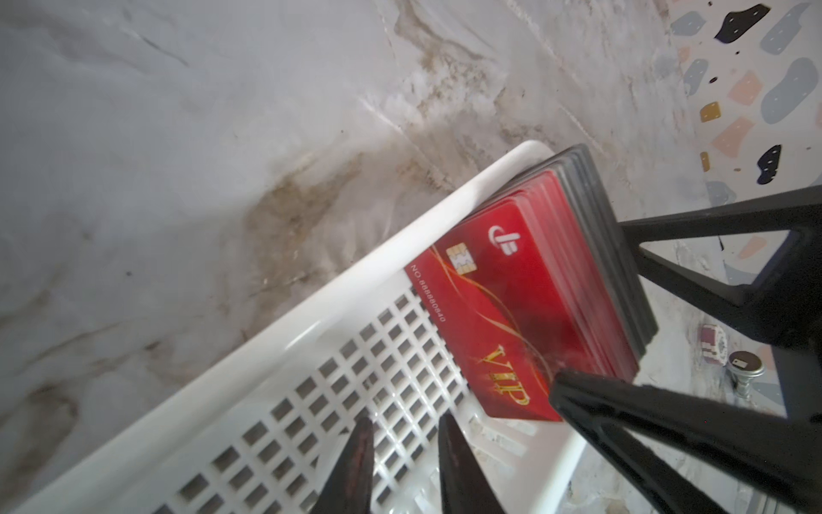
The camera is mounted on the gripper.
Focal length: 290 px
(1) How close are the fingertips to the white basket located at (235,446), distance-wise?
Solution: 5.3 centimetres
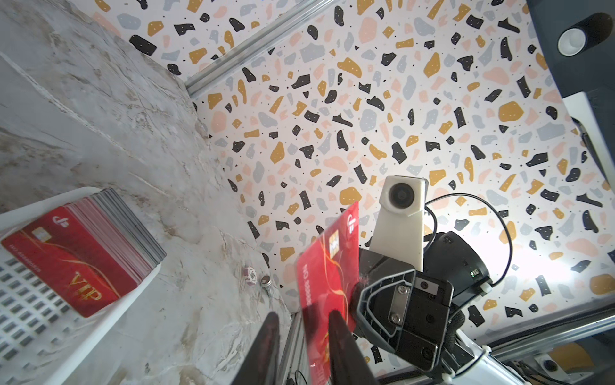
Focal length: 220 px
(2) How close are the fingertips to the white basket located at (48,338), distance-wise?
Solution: 22.6 centimetres
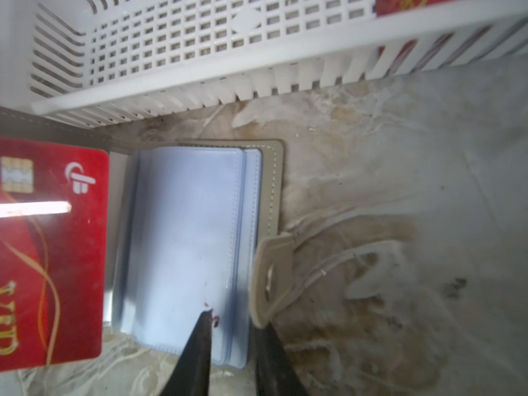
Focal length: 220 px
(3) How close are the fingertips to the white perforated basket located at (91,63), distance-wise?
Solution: 18.5 centimetres
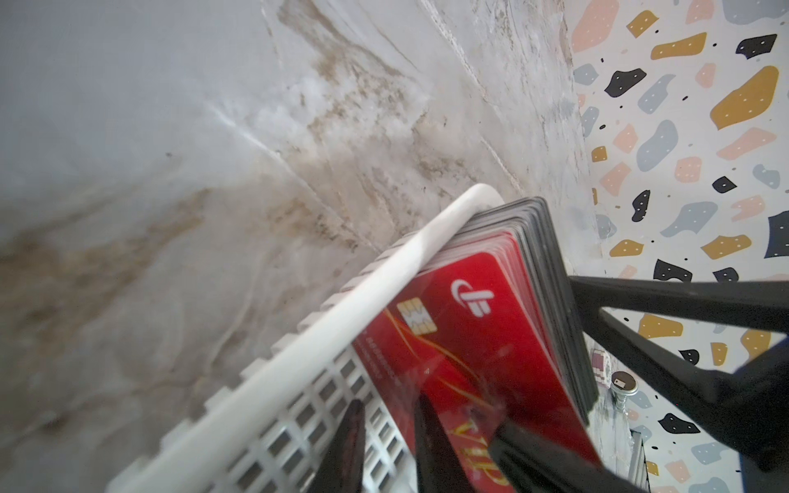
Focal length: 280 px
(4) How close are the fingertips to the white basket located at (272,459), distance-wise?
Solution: 3.7 centimetres
